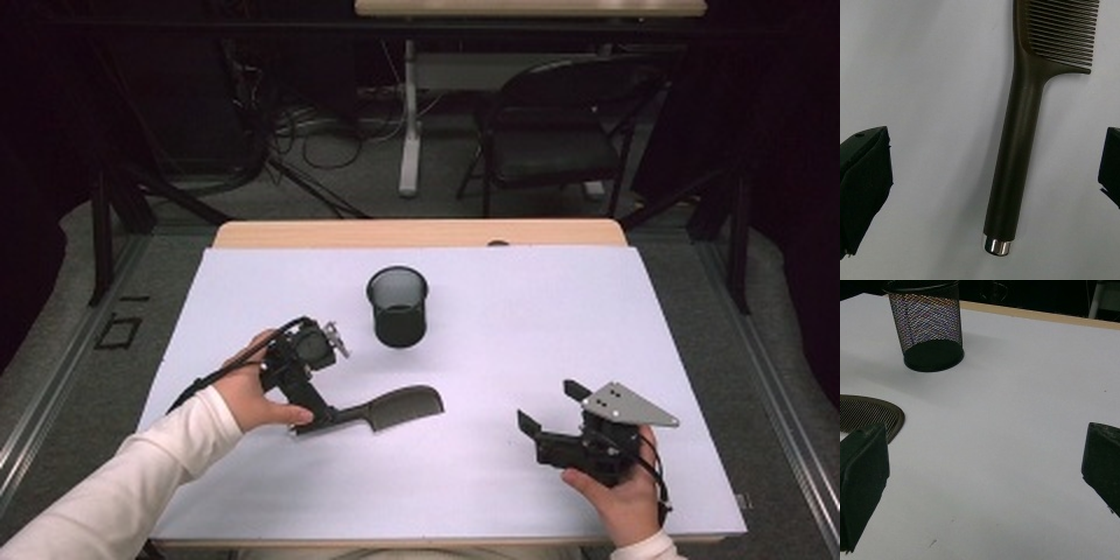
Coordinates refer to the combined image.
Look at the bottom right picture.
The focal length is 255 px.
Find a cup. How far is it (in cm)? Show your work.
Position in the image: (929, 323)
Edge pixels: (896, 327), (960, 322)
Span in pixels = √((960 - 896)² + (327 - 322)²) = 64 px
Physical span ≈ 7.6 cm
Depth = focal length × physical span / span in pixels = 255 × 7.6 / 64 = 30.3 cm
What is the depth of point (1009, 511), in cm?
17.6
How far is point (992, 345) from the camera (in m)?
0.362
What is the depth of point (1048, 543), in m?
0.158
